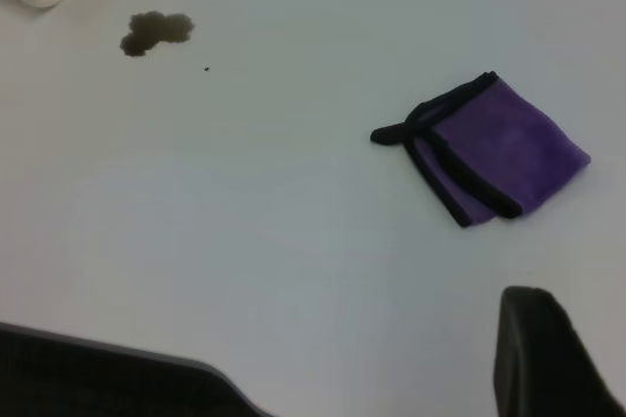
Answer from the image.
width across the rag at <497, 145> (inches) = 4.6
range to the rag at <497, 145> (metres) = 0.550
